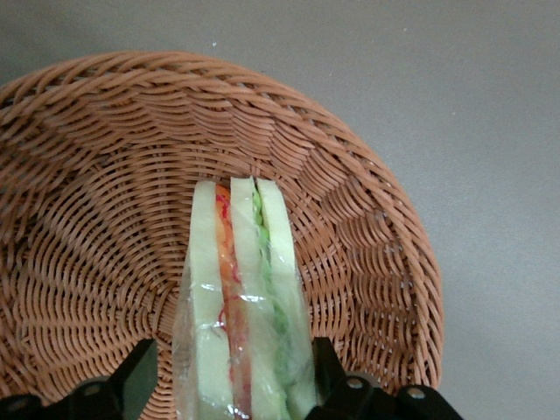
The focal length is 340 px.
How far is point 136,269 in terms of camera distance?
210 mm

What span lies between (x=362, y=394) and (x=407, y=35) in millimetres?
201

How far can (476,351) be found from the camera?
24.0 cm

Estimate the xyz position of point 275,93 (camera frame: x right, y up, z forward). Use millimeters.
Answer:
(-3, 57, 158)

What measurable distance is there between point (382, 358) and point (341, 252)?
6.6 centimetres

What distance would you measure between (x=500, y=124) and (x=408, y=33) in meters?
0.08

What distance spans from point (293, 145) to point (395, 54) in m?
0.09

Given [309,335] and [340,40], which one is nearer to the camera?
[309,335]

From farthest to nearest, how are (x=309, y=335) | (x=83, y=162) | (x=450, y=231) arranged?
1. (x=450, y=231)
2. (x=83, y=162)
3. (x=309, y=335)

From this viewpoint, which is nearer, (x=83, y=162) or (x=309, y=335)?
(x=309, y=335)

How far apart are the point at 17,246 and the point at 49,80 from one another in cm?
10.8

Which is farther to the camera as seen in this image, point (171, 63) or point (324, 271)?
point (324, 271)

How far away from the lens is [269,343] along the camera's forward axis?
0.13m

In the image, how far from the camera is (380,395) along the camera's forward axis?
0.11 m

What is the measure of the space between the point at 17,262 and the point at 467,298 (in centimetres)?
29.2

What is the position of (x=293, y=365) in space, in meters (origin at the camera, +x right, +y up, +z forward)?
(0.004, -0.058, 0.130)

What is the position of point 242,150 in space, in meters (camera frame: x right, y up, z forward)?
(-0.023, 0.036, 0.195)

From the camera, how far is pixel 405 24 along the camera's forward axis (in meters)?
0.20

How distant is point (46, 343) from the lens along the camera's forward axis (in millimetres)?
214

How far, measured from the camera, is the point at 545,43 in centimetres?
20.9

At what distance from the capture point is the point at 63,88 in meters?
0.16

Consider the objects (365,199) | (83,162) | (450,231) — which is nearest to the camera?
(365,199)

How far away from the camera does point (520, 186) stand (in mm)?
222
